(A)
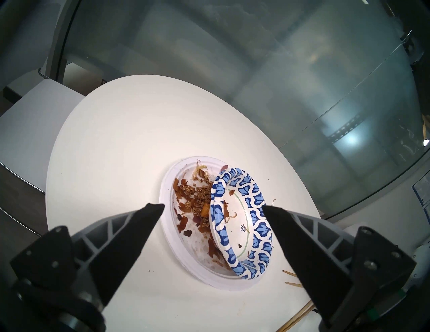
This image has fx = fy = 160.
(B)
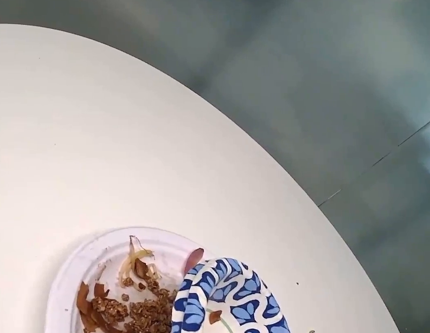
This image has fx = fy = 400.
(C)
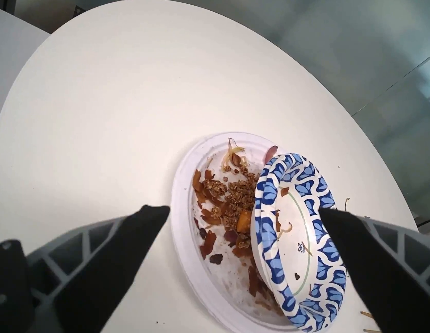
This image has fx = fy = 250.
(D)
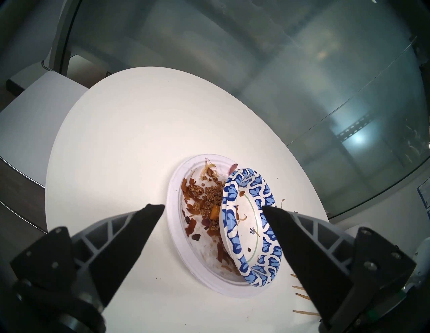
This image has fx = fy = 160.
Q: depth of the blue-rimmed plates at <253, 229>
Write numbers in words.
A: Thirty-one centimetres
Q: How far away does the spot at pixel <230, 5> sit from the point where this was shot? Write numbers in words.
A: Fifty-six centimetres
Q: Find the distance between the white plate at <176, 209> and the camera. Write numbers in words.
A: Twenty-two centimetres
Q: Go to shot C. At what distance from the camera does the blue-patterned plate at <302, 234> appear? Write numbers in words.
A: Thirty-two centimetres
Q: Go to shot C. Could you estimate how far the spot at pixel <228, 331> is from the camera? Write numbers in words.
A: Twenty-two centimetres
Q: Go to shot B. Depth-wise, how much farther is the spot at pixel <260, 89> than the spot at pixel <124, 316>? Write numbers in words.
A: Sixty-eight centimetres
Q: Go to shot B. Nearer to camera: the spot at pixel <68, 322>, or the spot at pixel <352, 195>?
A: The spot at pixel <68, 322>
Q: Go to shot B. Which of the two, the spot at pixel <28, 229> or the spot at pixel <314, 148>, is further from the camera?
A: The spot at pixel <314, 148>
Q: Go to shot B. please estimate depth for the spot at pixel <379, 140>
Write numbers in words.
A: One hundred three centimetres
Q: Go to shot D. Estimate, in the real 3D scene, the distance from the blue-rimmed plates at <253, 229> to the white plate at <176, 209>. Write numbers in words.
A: Seventeen centimetres
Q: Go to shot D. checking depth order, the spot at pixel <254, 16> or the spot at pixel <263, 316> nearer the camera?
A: The spot at pixel <263, 316>
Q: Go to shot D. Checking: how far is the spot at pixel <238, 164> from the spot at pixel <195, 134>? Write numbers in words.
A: Fourteen centimetres
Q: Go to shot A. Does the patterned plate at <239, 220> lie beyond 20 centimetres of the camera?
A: Yes
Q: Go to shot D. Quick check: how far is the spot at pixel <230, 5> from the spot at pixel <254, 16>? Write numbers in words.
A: Eleven centimetres
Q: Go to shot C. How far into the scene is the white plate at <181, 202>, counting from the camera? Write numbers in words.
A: Twenty-four centimetres
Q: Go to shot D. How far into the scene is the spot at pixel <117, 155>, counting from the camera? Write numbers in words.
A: Twenty-three centimetres
